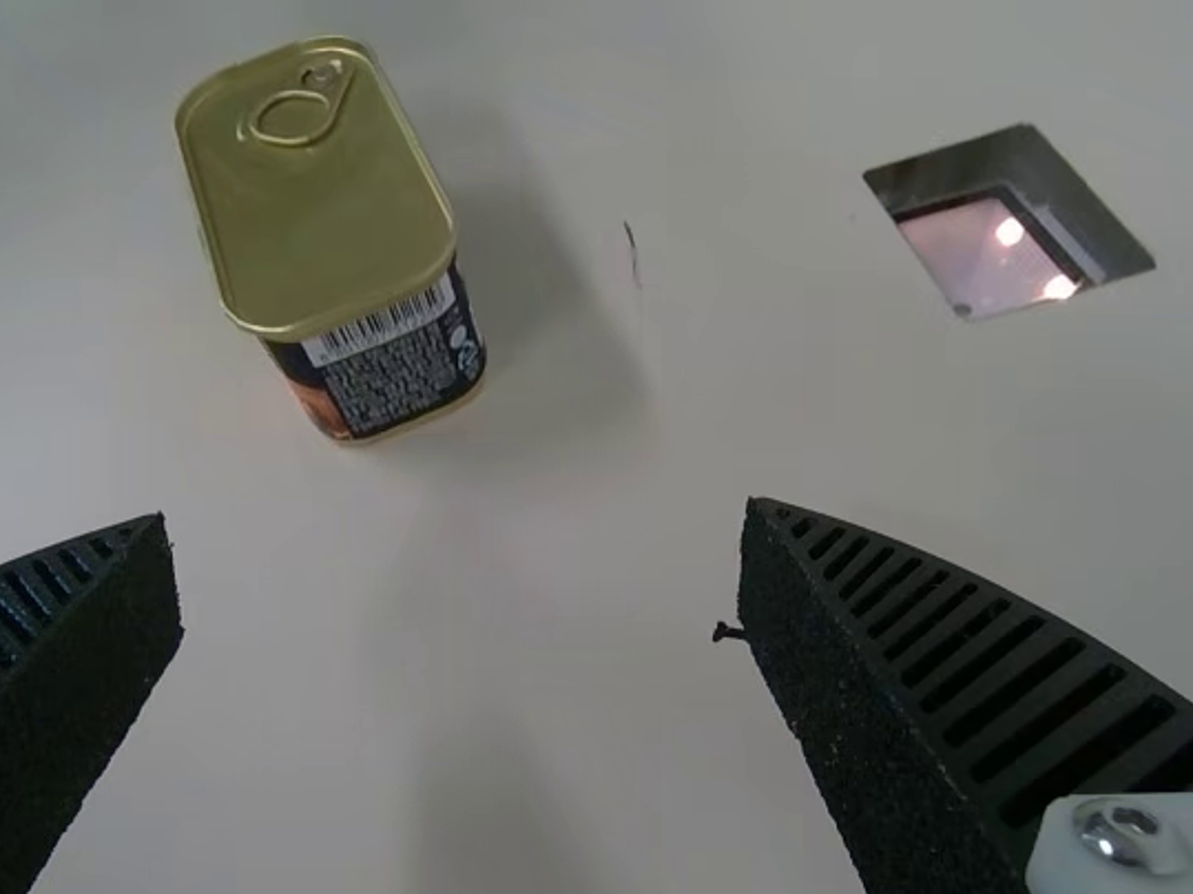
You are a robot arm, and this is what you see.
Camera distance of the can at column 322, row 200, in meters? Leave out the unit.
0.209
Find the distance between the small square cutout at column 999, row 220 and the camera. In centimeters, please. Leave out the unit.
23.8
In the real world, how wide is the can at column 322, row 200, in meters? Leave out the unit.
0.057
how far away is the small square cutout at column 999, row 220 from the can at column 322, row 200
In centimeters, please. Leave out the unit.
18.2
